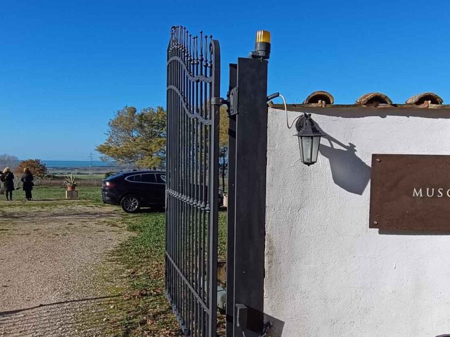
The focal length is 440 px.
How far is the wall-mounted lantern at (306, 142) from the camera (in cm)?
318.0
